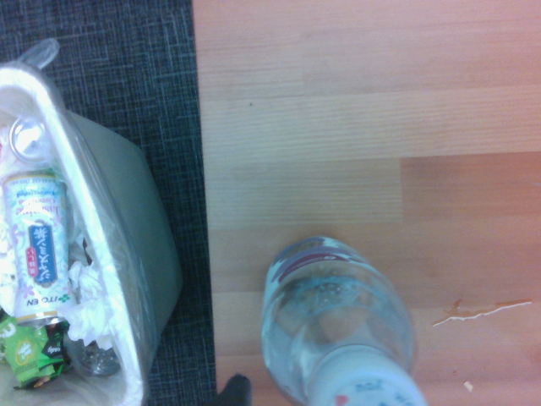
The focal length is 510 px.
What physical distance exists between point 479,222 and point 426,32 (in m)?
0.134

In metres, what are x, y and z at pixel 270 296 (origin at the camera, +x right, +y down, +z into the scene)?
(0.000, 0.041, 0.228)

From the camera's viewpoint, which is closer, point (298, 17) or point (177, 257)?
point (298, 17)

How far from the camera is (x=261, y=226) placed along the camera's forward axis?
35.2 centimetres

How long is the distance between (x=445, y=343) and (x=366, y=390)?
233mm

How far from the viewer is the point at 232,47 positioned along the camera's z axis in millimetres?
352

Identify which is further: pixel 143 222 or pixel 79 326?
pixel 143 222

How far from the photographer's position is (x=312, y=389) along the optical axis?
0.156m

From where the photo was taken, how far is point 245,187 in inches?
13.85

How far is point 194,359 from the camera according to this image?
84.5 cm

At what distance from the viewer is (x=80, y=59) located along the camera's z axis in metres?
0.831

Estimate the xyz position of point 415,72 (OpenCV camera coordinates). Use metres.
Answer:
(0.099, -0.090, 0.352)

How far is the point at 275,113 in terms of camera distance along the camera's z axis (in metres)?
0.352

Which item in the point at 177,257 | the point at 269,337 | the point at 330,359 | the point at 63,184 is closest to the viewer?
the point at 330,359

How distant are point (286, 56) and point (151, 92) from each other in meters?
0.526

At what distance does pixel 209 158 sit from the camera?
0.352m

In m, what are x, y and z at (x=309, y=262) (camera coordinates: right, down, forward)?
(0.018, 0.027, 0.234)

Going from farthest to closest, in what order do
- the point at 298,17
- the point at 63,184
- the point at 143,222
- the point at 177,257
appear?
the point at 177,257 > the point at 143,222 > the point at 63,184 > the point at 298,17

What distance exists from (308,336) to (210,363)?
2.306ft

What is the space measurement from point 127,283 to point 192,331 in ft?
1.380

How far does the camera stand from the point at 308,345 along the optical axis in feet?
0.596

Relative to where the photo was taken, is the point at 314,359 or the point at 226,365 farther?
the point at 226,365

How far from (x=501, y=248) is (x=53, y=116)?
14.37 inches
